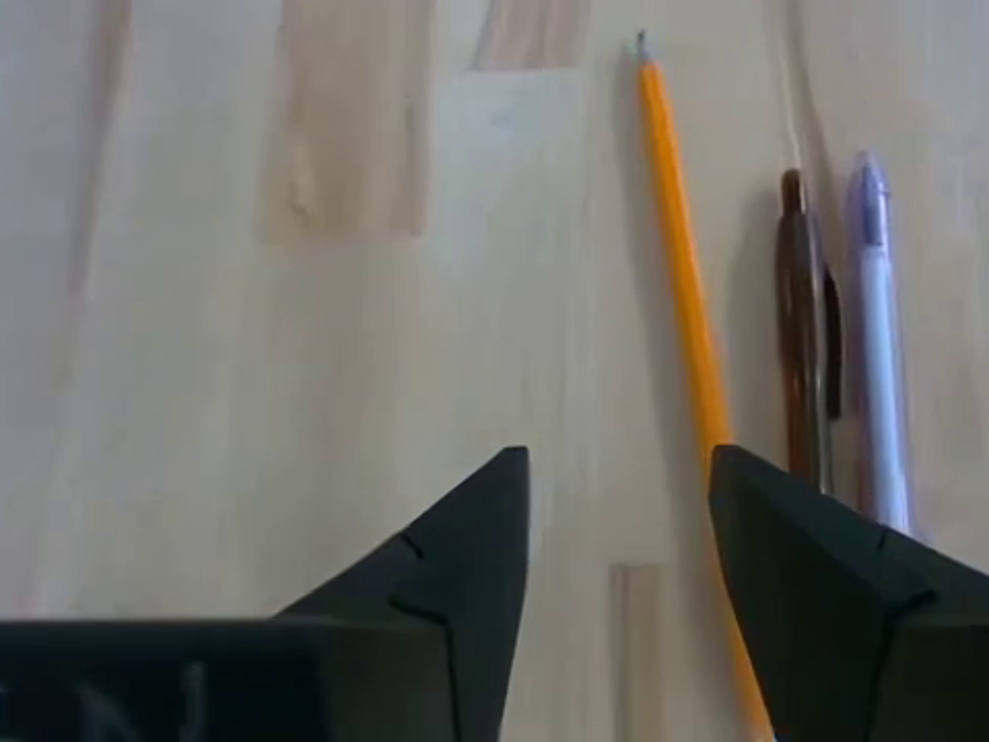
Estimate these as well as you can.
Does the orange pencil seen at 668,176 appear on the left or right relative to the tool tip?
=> Hmm, right.
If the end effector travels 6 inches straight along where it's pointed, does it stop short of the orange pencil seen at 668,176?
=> no
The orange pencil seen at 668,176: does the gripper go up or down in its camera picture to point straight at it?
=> Move up in the image.
